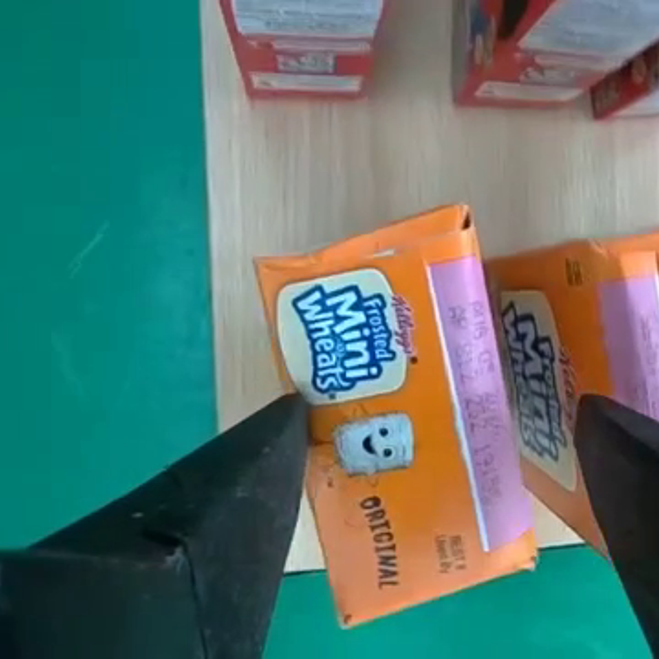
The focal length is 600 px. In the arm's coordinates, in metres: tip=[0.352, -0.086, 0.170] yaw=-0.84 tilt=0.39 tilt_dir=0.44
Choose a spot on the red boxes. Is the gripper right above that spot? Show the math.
Red boxes: at (302, 43)
Going straight down, the gripper lands at: (458, 433)
Error right in the image ≈ -0.031 m
Error up in the image ≈ 0.100 m
Image right, in the arm's axes = (cos(yaw), sin(yaw)) = (cos(-0.84), sin(-0.84)) = (0.667, -0.745)
Image up, in the arm's axes = (-sin(yaw), cos(yaw)) = (0.745, 0.667)
Move = error right × image right + error up × image up = -0.031 × (0.667, -0.745) + 0.100 × (0.745, 0.667) = (0.054, 0.090) m
New position = tip + move = (0.352, -0.086) + (0.054, 0.090) = (0.406, 0.004) m
Distance to move = √(0.054² + 0.090²) = 0.105 m
Lined up (within 0.02 m)? 0.105 ≥ 0.02, so no
